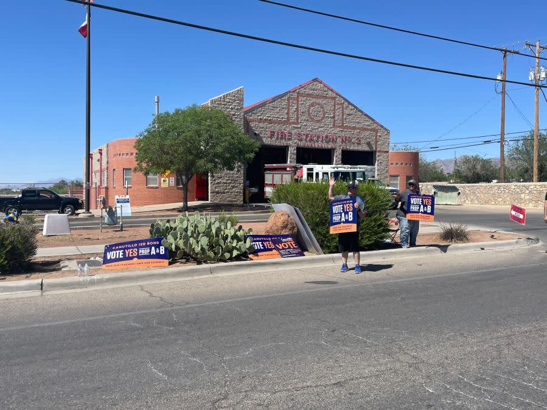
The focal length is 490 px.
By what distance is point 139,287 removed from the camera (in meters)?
8.42

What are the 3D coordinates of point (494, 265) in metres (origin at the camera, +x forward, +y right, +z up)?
(10.97, 4.94, -1.35)

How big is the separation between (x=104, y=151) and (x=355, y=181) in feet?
112

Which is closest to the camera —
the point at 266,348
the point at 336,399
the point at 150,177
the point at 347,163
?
the point at 336,399

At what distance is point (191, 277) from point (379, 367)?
206 inches

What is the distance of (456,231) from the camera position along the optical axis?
14.4m

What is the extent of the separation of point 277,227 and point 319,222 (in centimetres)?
110

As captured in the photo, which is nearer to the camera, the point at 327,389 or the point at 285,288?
the point at 327,389

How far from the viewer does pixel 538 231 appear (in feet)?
59.8

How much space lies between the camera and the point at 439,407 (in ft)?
12.8

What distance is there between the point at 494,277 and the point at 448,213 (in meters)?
20.7

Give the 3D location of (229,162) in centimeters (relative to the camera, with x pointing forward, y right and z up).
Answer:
(2919, -263, 251)

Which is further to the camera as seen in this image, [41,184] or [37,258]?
[41,184]

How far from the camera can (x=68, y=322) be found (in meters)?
6.31

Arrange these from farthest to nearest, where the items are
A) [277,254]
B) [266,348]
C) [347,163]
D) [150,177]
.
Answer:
[347,163] → [150,177] → [277,254] → [266,348]

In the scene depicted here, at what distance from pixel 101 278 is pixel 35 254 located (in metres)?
2.76

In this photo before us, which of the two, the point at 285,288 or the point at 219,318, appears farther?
the point at 285,288

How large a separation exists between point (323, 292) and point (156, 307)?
2685 millimetres

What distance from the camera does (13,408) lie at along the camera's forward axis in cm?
387

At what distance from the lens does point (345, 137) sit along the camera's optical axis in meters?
41.4

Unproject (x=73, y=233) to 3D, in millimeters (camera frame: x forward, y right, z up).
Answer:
(17109, -6961, -984)

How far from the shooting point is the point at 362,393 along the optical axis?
4113 millimetres

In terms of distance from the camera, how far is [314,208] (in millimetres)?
12047
